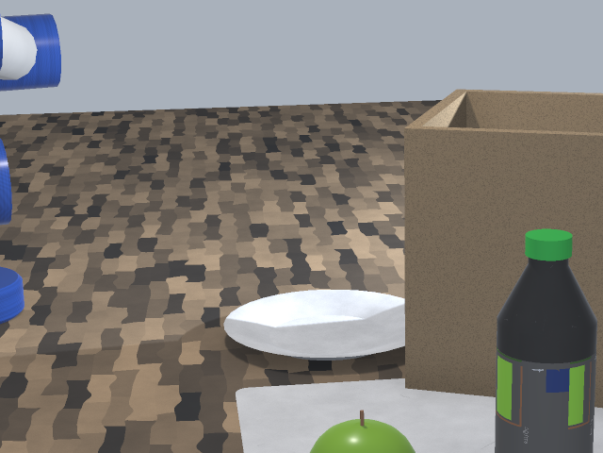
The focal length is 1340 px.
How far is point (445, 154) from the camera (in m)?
1.055
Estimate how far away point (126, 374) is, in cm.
116.4
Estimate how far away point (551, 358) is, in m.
0.850
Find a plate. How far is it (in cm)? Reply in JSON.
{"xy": [320, 324], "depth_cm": 126.9}
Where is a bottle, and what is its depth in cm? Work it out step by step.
Location: (545, 355)
Edge pixels: (496, 340), (595, 342)
Apparent size = √((595 − 496)² + (342 − 340)²) = 99 px
Actual size ≈ 6.3 cm
Depth = focal length × actual size / apparent size = 1340 × 6.3 / 99 = 85.3 cm
